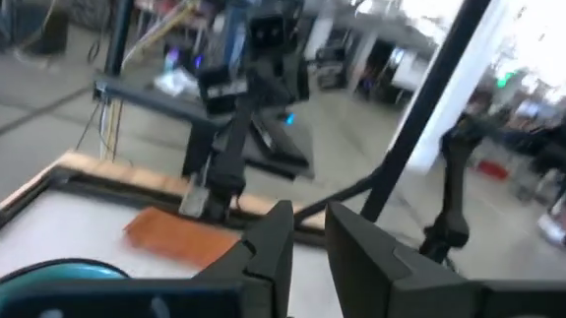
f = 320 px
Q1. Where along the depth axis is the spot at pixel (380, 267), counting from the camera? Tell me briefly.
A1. The spot at pixel (380, 267) sits about 6.2 cm away.

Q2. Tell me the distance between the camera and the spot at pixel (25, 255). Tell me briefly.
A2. 52.3 cm or so.

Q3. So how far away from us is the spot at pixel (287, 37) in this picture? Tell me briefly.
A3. The spot at pixel (287, 37) sits about 39.1 cm away.

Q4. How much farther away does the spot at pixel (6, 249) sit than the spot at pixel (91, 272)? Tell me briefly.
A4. Just about 24.0 cm.

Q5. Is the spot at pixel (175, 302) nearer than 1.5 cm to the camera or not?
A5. no

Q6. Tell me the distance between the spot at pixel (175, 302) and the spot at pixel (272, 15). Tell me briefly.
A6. I get 39.3 cm.

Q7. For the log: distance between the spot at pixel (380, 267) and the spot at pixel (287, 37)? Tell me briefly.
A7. I'd say 37.0 cm.

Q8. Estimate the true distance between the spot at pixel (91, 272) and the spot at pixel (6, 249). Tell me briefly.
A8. I get 37.9 cm.

